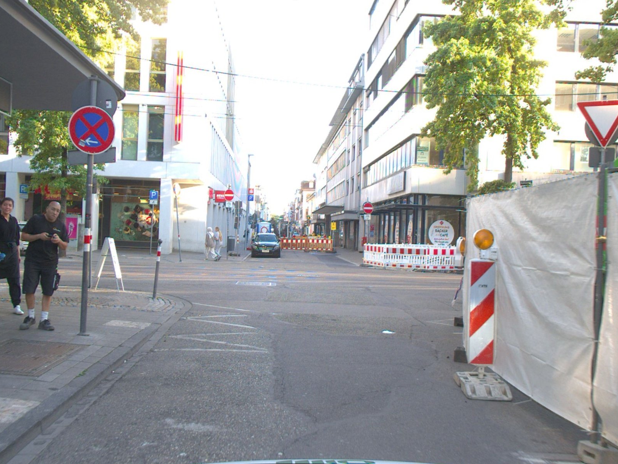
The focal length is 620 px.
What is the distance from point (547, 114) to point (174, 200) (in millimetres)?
20657

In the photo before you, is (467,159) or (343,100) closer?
(467,159)

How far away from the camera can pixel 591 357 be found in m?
4.57

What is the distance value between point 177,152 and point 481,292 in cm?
2800

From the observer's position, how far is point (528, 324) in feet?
19.1

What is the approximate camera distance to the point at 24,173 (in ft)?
106

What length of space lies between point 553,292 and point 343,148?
65574mm

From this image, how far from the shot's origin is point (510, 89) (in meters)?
30.0

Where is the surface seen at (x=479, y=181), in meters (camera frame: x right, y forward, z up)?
(9.12, 33.60, 2.55)

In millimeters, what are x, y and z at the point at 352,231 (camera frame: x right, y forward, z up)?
(4063, 58415, 12)

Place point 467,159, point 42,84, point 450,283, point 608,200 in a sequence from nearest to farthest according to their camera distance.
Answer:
point 608,200, point 42,84, point 450,283, point 467,159

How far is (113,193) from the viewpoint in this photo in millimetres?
36189

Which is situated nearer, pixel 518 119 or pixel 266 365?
pixel 266 365

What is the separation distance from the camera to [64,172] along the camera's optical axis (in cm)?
2806

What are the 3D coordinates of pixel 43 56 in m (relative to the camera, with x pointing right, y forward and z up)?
(-3.52, 8.17, 2.22)

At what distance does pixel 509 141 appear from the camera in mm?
29823

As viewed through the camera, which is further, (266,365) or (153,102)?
(153,102)

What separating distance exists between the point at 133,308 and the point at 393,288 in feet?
30.7

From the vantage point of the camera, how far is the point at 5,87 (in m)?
9.83

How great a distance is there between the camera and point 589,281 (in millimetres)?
4638

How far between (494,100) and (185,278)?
15813mm

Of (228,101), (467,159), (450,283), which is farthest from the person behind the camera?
(228,101)

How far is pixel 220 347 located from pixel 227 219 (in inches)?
1858
